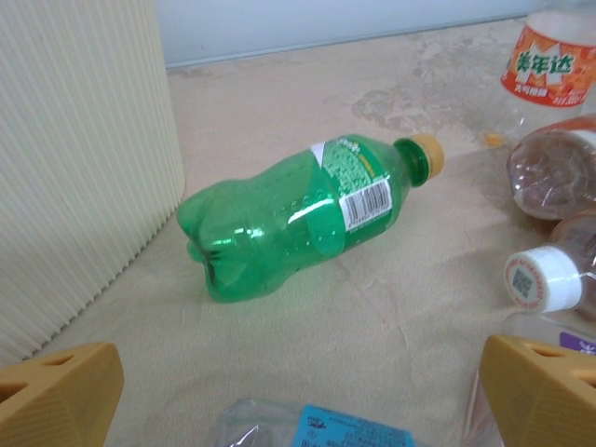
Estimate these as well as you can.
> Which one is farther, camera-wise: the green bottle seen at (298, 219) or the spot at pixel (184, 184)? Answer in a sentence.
Seen from the camera, of the green bottle seen at (298, 219) and the spot at pixel (184, 184) the further one is the spot at pixel (184, 184).
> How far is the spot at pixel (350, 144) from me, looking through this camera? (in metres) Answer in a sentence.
Measured from the camera, the spot at pixel (350, 144) is 0.191 m away.
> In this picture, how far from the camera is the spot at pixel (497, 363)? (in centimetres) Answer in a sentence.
From where the picture was taken, the spot at pixel (497, 363) is about 8.7 cm away.
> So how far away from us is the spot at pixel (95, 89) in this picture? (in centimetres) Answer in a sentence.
Relative to the camera, the spot at pixel (95, 89) sits at a depth of 15.2 cm.
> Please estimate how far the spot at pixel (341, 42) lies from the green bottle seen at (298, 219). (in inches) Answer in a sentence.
The straight-line distance between the spot at pixel (341, 42) and the green bottle seen at (298, 219) is 13.8 in.
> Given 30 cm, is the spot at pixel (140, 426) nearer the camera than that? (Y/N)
Y
